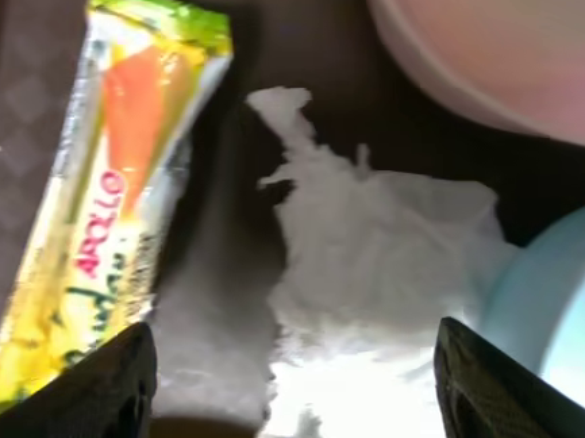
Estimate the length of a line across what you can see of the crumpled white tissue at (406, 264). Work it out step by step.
Actual size ≈ 6.6 cm
Endpoints: (286, 267), (501, 262)
Apparent size = √((501 - 286)² + (267 - 262)²) = 215 px
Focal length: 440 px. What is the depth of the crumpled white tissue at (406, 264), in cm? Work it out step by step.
Distance from the camera = focal length · actual size / apparent size = 440 · 6.6 / 215 = 13.5 cm
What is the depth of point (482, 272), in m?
0.135
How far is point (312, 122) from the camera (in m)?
0.136
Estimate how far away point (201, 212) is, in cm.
13.8
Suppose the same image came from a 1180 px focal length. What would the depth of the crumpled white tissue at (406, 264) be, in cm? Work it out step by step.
Distance from the camera = focal length · actual size / apparent size = 1180 · 6.6 / 215 = 36.2 cm
